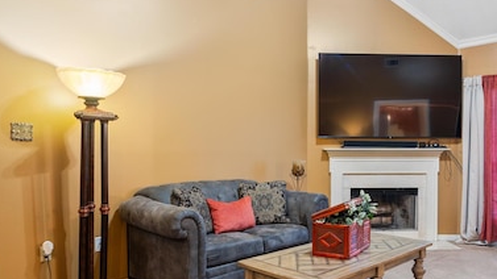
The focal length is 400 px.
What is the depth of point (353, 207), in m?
2.664
